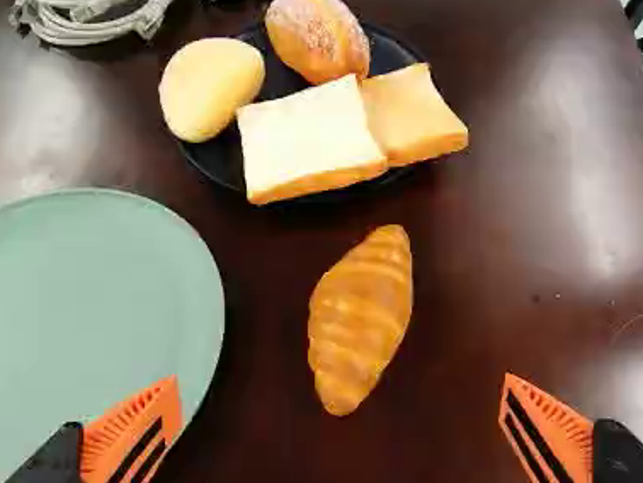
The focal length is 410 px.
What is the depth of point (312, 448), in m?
0.261
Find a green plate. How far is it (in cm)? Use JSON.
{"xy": [67, 300], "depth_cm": 30.4}
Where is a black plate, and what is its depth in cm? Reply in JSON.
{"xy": [216, 159], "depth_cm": 36.0}
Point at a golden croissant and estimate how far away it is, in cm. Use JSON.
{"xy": [361, 303], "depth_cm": 25.8}
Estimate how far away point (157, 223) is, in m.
0.325
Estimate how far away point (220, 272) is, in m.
0.320
